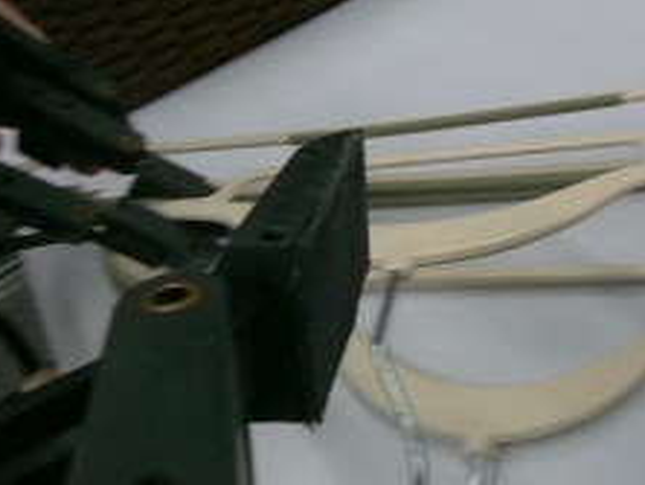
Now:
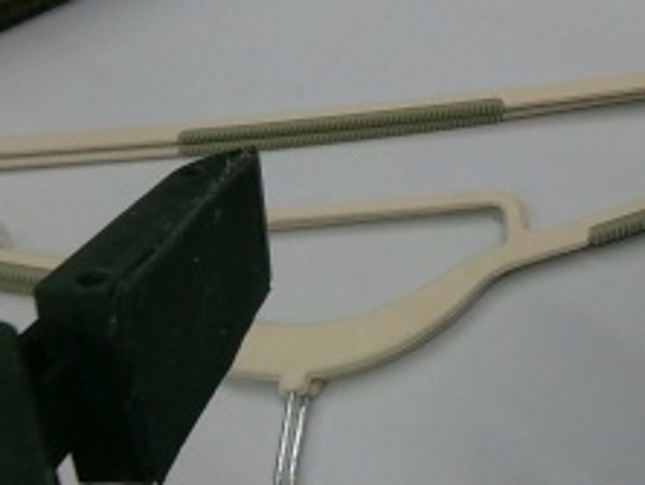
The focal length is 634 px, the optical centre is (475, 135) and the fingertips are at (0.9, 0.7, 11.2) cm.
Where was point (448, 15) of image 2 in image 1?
[605, 74]
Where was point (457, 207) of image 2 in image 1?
[626, 277]
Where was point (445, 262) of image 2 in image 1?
[621, 334]
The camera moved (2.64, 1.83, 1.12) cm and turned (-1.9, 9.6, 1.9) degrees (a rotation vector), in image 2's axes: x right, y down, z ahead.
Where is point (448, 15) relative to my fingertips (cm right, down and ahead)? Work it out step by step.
In image 1: (605, 74)
Lens distortion: small
With the camera's turn undone = (605, 74) rotated by (1.9, -9.6, -1.9) degrees = (495, 52)
Shift in x = 495 - 448 = 47 px
Pixels from centre = 495 - 475 = 20 px
Depth = (focal length × move right - pixels from centre × move ahead) / shift = (634 × 2.64 - 20 × 1.12) / 47 = (1673.76 - 22.4) / 47 = 1651.36 / 47 = 35.1 cm
Right of the camera = (x - centre x) × depth / focal length = (448 - 475) × 35.1 / 634 = -1.5 cm
Down from the camera = (y - centre y) × depth / focal length = (15 - 135) × 35.1 / 634 = -6.6 cm
Offset = (right, down, depth) - fingertips = (-1.5, -6.6, 35.1) - (0.9, 0.7, 11.2) = (-2.4, -7.3, 23.9) cm
Between the fingers? no
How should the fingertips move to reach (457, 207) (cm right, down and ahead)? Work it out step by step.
In image 1: (626, 277)
Lens distortion: small
With the camera's turn undone = (626, 277) rotated by (1.9, -9.6, -1.9) degrees = (521, 249)
Shift in x = 521 - 457 = 64 px
Pixels from centre = 521 - 475 = 46 px
Depth = (focal length × move right - pixels from centre × move ahead) / shift = (634 × 2.64 - 46 × 1.12) / 64 = (1673.76 - 51.52) / 64 = 1622.24 / 64 = 25.3 cm
Right of the camera = (x - centre x) × depth / focal length = (457 - 475) × 25.3 / 634 = -0.7 cm
Down from the camera = (y - centre y) × depth / focal length = (207 - 135) × 25.3 / 634 = 2.9 cm
Offset = (right, down, depth) - fingertips = (-0.7, 2.9, 25.3) - (0.9, 0.7, 11.2) = (-1.6, 2.2, 14.1) cm
Between the fingers? no
